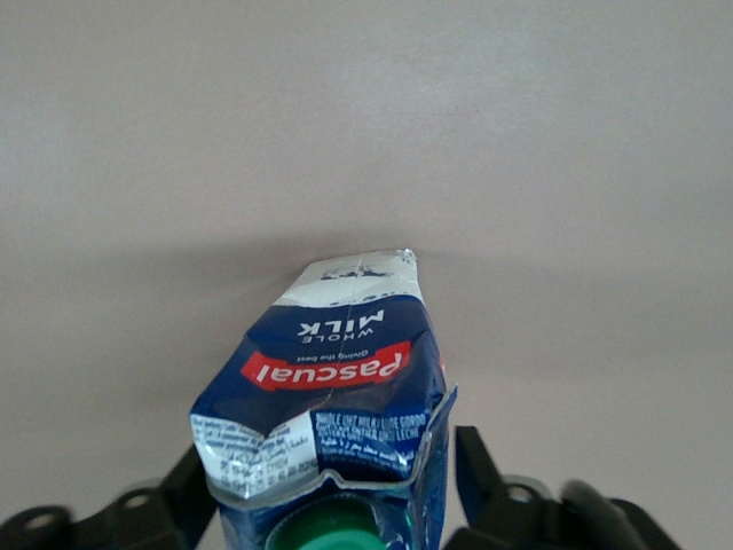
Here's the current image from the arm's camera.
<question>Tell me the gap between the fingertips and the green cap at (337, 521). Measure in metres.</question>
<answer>0.050 metres</answer>
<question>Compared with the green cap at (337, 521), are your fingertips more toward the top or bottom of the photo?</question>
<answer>top</answer>
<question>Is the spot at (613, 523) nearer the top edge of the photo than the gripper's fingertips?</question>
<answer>no</answer>
